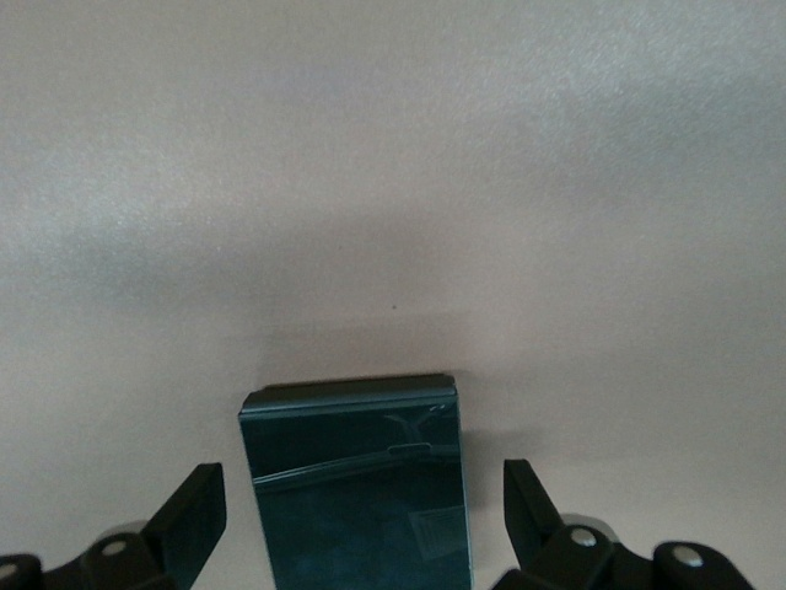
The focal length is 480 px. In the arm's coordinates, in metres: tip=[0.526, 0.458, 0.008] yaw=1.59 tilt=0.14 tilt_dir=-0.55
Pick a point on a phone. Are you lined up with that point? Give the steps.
Phone: at (356, 486)
Spot straight below the gripper: (364, 470)
Gap right in the image ≈ -0.001 m
Gap up in the image ≈ -0.002 m
Image right, in the arm's axes = (cos(yaw), sin(yaw)) = (cos(1.59), sin(1.59)) = (-0.019, 1.000)
Image up, in the arm's axes = (-sin(yaw), cos(yaw)) = (-1.000, -0.019)
Move = gap right × image right + gap up × image up = -0.001 × (-0.019, 1.000) + (-0.002) × (-1.000, -0.019) = (0.002, -0.001) m
New position = tip + move = (0.526, 0.458) + (0.002, -0.001) = (0.528, 0.457) m
Distance to move = √(0.002² + (-0.001)²) = 0.002 m
Lined up (within 0.02 m)? 0.002 < 0.02, so yes
